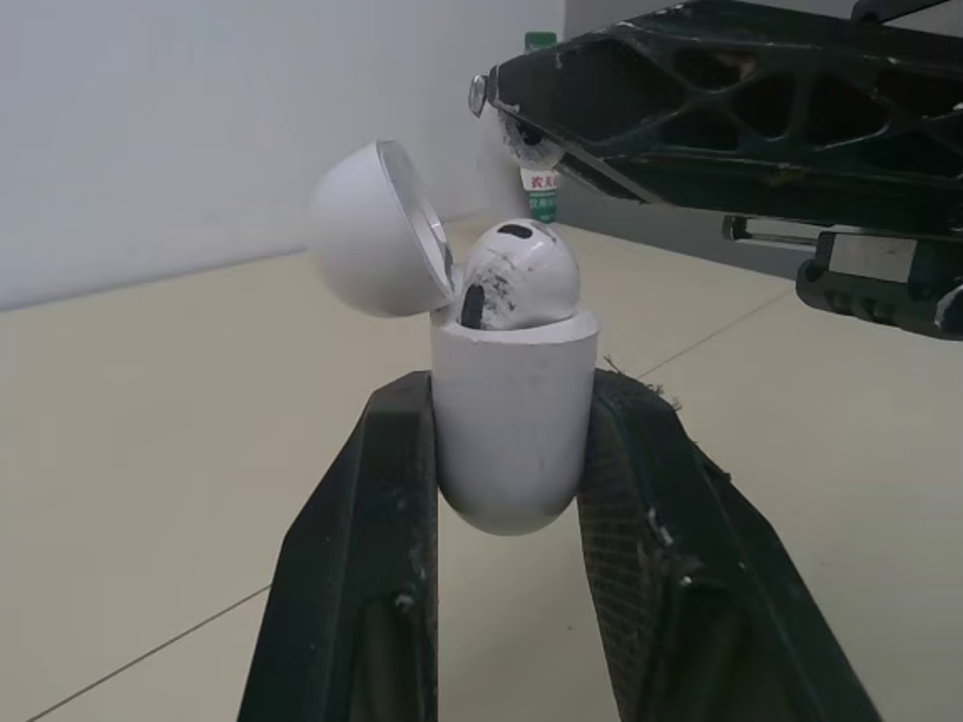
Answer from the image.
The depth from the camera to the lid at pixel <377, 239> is seven centimetres.
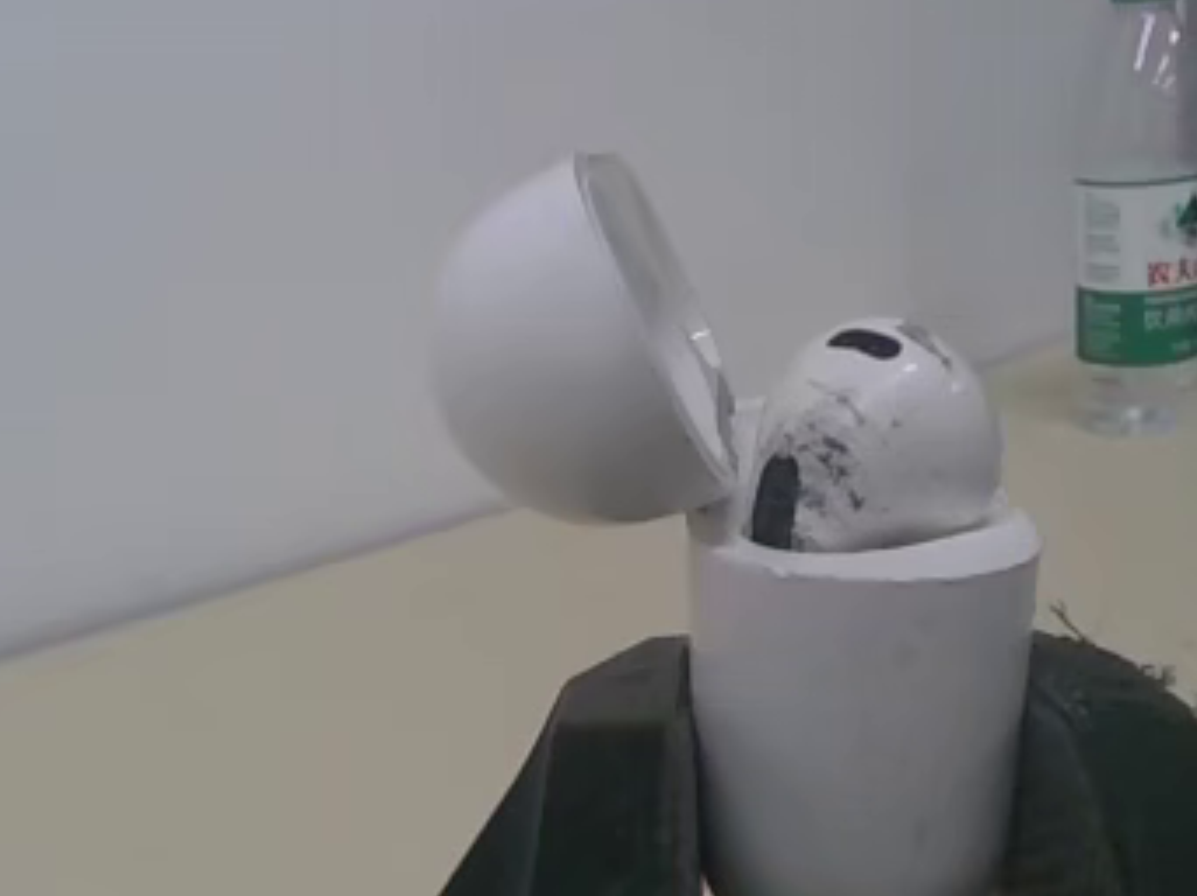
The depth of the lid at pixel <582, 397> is seven centimetres.
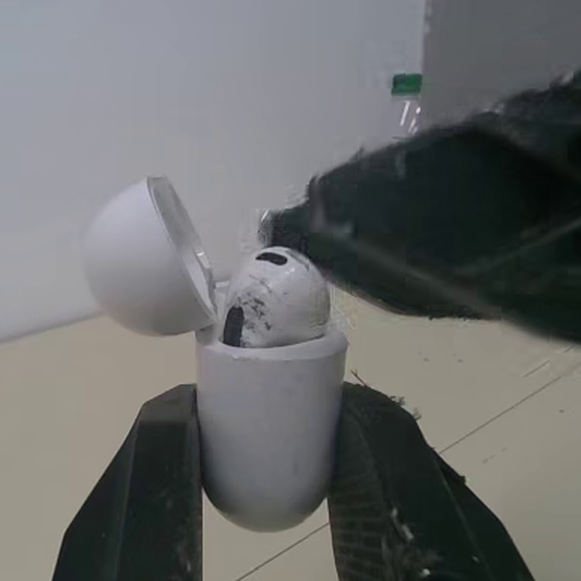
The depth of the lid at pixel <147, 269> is seven centimetres.
